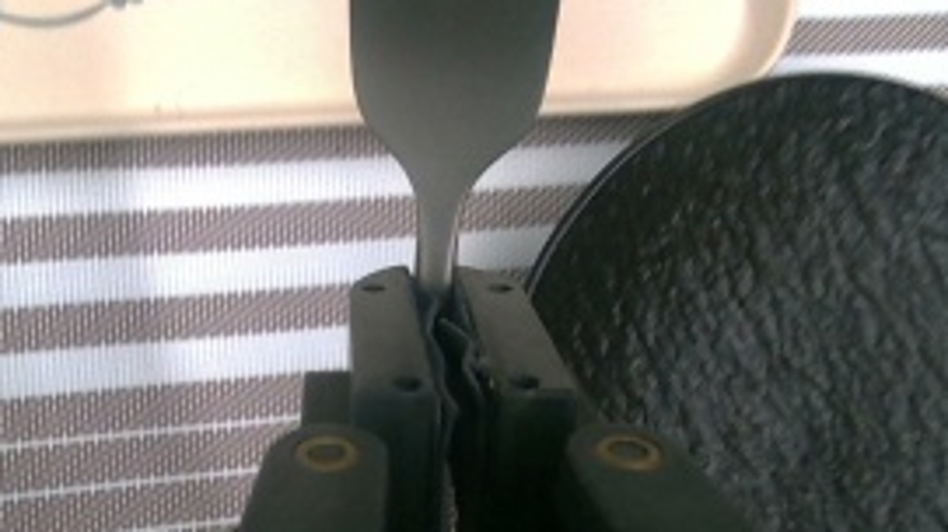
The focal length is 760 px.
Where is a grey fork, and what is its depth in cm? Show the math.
Pixel: (449, 19)
Edges: (355, 80), (543, 80)
Apparent size = 543 − 355 = 188 px
True size ≈ 2.6 cm
Distance from the camera = focal length × true size / apparent size = 760 × 2.6 / 188 = 10.5 cm
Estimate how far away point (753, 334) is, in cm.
22.0
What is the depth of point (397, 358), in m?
0.08
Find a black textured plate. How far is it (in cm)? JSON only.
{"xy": [820, 274], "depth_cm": 22.2}
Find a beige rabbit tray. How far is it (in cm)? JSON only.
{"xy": [12, 1], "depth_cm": 18.9}
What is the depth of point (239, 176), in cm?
20.2
